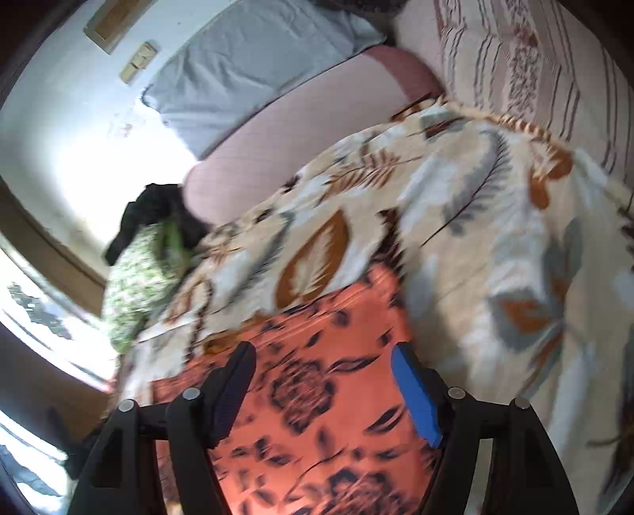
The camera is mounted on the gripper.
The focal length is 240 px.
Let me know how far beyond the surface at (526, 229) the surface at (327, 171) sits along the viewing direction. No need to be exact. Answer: 28 cm.
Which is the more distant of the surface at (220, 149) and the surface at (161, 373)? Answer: The surface at (220, 149).
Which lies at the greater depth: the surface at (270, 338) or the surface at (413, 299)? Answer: The surface at (270, 338).
